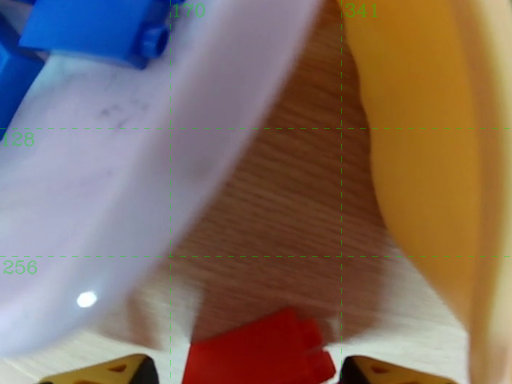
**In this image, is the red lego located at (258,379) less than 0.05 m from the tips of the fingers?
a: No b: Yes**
b

